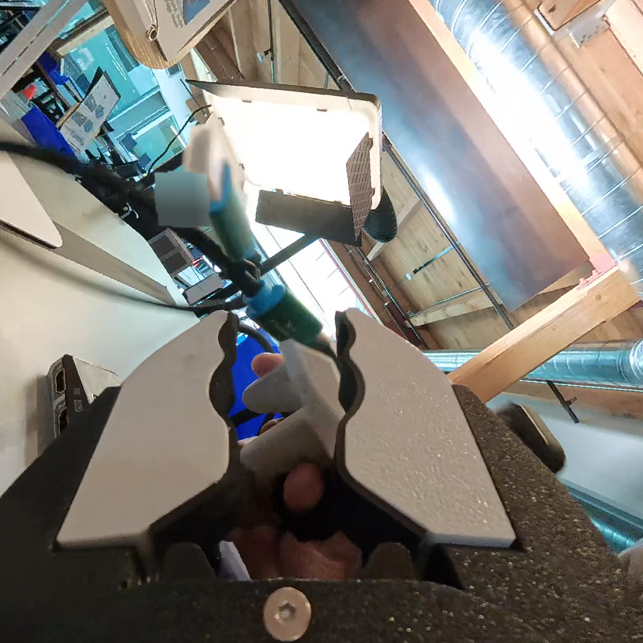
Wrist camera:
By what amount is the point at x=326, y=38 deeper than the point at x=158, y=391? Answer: In this image, the point at x=326, y=38 is behind the point at x=158, y=391 by roughly 2.25 meters.
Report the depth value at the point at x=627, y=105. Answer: The camera's distance to the point at x=627, y=105 comes out to 2.17 meters.
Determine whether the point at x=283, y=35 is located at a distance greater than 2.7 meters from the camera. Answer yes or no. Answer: Yes
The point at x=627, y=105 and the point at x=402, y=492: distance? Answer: The real-world distance between the point at x=627, y=105 and the point at x=402, y=492 is approximately 2.78 meters.
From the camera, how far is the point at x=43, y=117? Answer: The depth of the point at x=43, y=117 is 2.07 meters.
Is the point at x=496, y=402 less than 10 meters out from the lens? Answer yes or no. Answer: Yes
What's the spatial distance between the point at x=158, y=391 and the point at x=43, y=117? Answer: The direct distance between the point at x=158, y=391 and the point at x=43, y=117 works out to 2.69 meters.
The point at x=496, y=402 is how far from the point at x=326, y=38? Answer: From the point at x=326, y=38 to the point at x=496, y=402 it is 4.13 meters.
